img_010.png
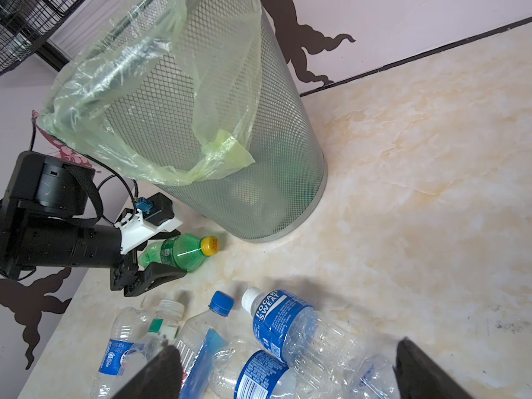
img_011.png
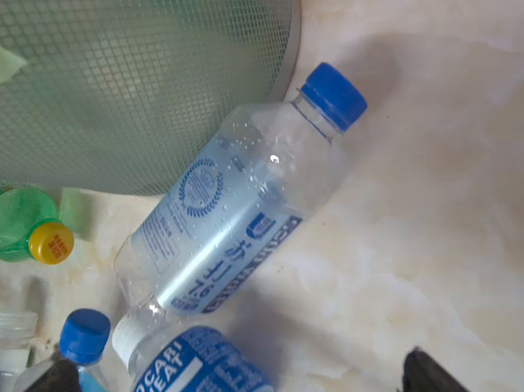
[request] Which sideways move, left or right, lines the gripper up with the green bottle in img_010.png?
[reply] left
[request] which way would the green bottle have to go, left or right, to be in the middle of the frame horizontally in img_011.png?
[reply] right
